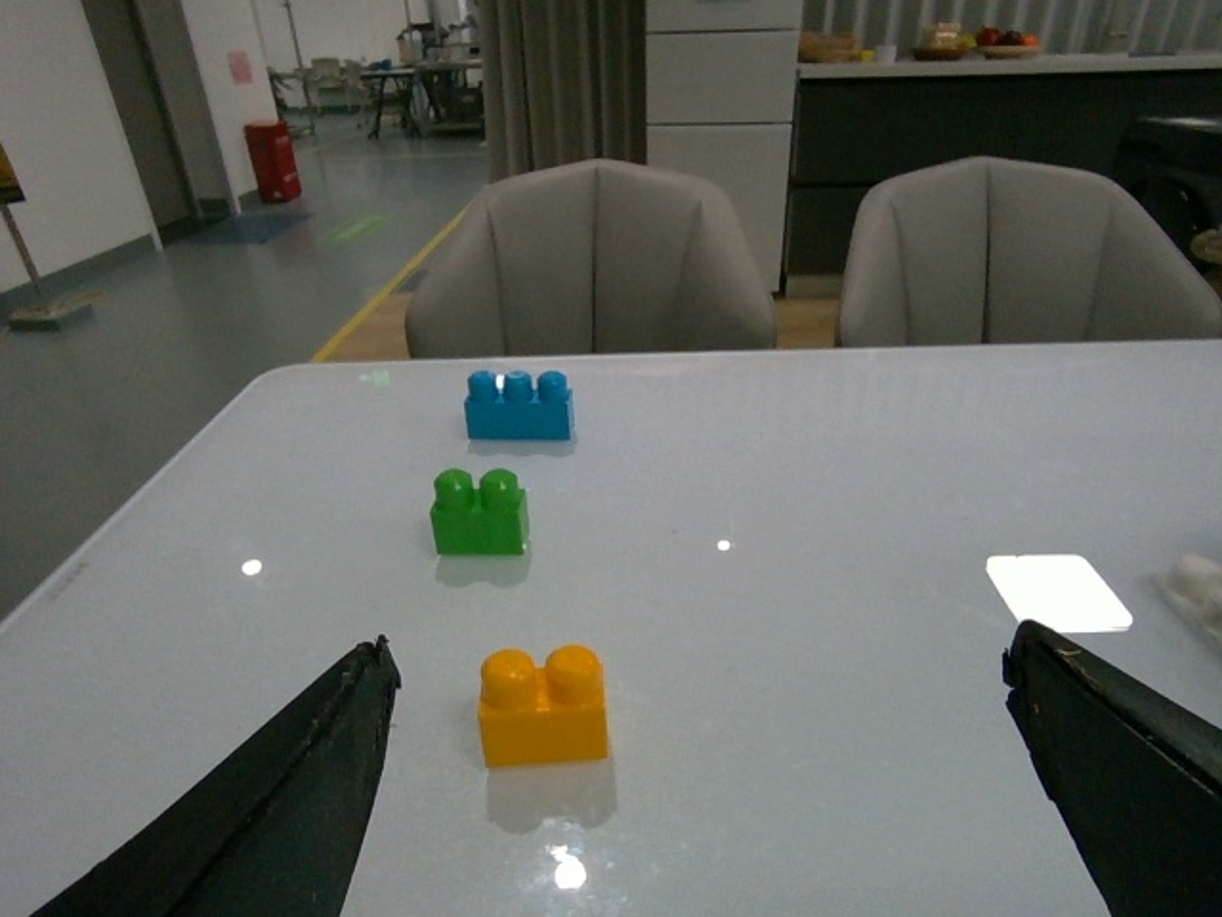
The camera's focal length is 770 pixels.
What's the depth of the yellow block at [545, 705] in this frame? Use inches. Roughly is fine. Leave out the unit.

15

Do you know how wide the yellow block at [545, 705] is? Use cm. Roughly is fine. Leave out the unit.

6

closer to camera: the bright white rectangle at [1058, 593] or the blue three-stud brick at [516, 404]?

bright white rectangle

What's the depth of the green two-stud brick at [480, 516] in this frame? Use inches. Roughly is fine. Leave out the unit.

21

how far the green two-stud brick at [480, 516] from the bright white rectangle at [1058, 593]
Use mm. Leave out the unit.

388

